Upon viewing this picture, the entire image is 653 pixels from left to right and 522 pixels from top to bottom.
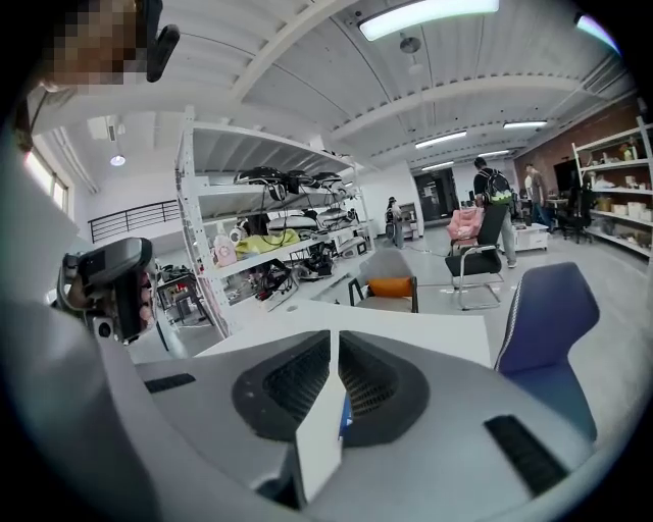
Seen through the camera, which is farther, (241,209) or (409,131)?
(409,131)

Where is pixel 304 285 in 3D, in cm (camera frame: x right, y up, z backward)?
(-23.6, -27.5, -129.2)

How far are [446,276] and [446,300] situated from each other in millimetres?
635

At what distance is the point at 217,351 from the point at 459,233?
352.1cm

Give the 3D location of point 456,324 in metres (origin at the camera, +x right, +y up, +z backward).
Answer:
(0.330, -0.188, -0.321)

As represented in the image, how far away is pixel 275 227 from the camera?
1250mm

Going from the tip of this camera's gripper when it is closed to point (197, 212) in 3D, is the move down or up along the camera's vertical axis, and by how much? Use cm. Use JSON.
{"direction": "up", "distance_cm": 25.1}

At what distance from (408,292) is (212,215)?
1673 mm

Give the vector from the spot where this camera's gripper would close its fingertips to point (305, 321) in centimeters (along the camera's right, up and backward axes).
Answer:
(-9.6, -21.0, -45.6)

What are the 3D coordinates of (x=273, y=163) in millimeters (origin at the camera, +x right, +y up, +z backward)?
(-588, 916, -1369)

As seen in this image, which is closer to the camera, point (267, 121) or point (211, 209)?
point (211, 209)

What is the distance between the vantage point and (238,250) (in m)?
0.934

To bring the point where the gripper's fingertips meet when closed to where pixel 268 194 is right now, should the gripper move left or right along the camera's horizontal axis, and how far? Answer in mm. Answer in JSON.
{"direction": "left", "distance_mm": 404}

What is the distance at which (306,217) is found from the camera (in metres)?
1.335

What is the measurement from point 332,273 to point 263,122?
210.1 centimetres

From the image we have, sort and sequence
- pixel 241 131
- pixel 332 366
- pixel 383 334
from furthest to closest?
pixel 241 131 → pixel 383 334 → pixel 332 366

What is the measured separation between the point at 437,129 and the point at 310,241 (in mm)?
4086

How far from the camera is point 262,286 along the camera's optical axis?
1245 millimetres

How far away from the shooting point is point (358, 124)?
2248 millimetres

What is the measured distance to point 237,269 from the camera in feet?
2.375

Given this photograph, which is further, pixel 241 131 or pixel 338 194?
pixel 338 194

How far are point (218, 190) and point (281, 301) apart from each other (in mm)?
792

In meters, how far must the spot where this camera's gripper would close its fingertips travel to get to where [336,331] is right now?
0.408

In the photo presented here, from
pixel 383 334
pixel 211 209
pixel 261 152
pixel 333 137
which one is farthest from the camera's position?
pixel 333 137

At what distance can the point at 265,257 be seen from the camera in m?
0.870

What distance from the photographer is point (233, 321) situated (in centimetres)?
66.9

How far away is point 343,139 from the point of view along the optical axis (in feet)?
9.338
